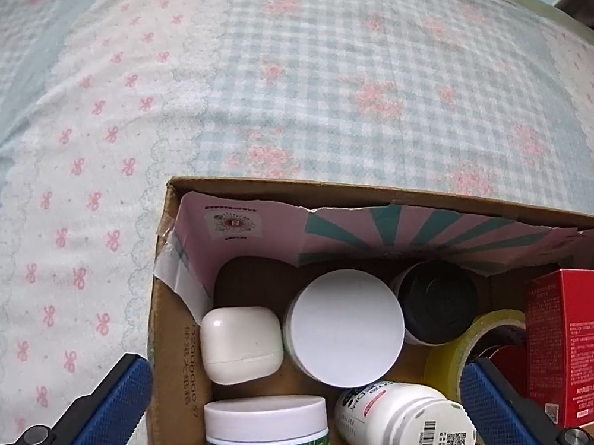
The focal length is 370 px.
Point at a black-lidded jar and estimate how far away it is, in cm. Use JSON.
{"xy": [438, 301], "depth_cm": 21.8}
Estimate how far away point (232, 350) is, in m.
0.194
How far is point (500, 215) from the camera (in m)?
0.187
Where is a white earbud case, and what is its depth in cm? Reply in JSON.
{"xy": [240, 344], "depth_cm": 19.6}
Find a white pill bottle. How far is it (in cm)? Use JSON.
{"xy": [406, 429], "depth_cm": 13.9}
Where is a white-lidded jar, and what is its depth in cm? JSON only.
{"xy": [343, 328], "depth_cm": 20.9}
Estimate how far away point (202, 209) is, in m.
0.176
